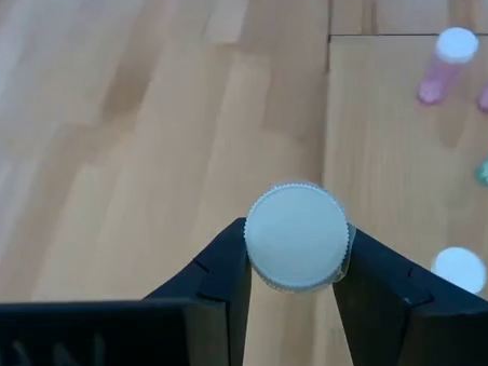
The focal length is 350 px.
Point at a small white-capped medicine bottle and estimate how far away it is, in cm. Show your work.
Location: (297, 239)
Endpoints: (244, 237), (353, 237)
Size in the image = 353 - 244 = 109 px
Real size ~ 2.8 cm
Distance from the camera = focal length * real size / size in the image = 350 * 2.8 / 109 = 9.0 cm
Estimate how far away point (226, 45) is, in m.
0.41
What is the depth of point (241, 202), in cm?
33.4
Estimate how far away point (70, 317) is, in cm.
3.4
